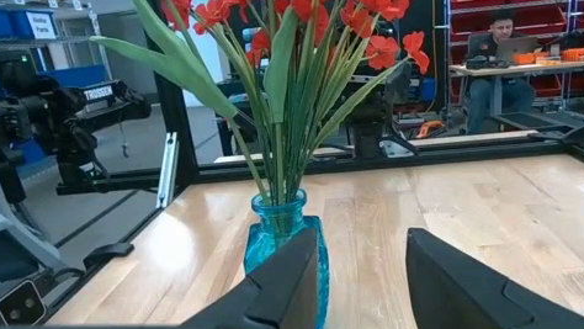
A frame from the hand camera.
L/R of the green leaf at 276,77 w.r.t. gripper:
Left.
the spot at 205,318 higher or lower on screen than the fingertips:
Lower.
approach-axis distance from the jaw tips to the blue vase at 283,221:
7in.
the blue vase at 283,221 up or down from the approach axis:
Down.
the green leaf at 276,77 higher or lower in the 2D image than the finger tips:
Higher.
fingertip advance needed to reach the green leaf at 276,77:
8in.
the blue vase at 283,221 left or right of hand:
Left.
